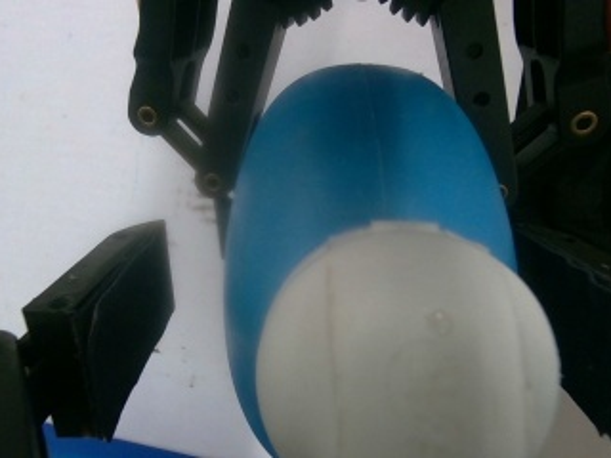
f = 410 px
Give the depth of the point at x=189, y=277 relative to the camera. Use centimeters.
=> 33.9cm.
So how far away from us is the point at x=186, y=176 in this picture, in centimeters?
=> 34.2cm.
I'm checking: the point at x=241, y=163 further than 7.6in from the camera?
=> Nope.
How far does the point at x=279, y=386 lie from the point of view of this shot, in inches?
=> 2.0in.
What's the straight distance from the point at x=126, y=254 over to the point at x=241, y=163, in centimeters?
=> 3.5cm.
